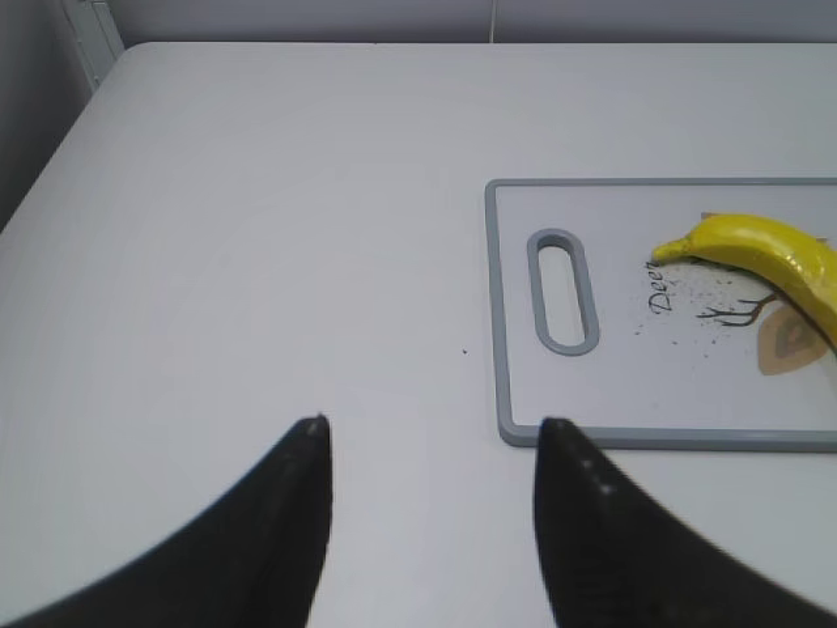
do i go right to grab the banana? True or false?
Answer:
True.
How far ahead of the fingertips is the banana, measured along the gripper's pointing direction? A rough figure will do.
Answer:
302 mm along the approach axis.
